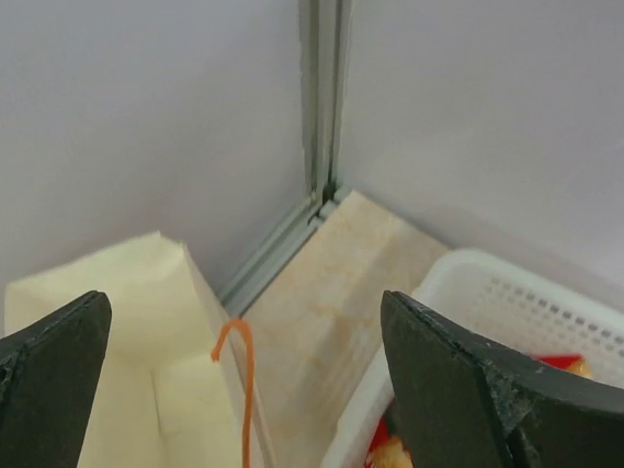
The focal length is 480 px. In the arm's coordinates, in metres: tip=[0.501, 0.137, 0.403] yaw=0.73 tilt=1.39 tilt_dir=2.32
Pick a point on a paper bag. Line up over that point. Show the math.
Paper bag: pixel (162, 451)
Where the gripper would land: (278, 445)
Offset right in the image ≈ -0.120 m
Offset up in the image ≈ -0.003 m
Image right, in the arm's axes = (cos(yaw), sin(yaw)) = (cos(0.73), sin(0.73)) = (0.745, 0.667)
Image up, in the arm's axes = (-sin(yaw), cos(yaw)) = (-0.667, 0.745)
Move = offset right × image right + offset up × image up = -0.120 × (0.745, 0.667) + (-0.003) × (-0.667, 0.745) = (-0.087, -0.082) m
Target = tip + move = (0.501, 0.137) + (-0.087, -0.082) = (0.414, 0.055) m
Length of the move = √((-0.087)² + (-0.082)²) = 0.120 m
Lined up already (within 0.02 m)? 0.120 ≥ 0.02, so no
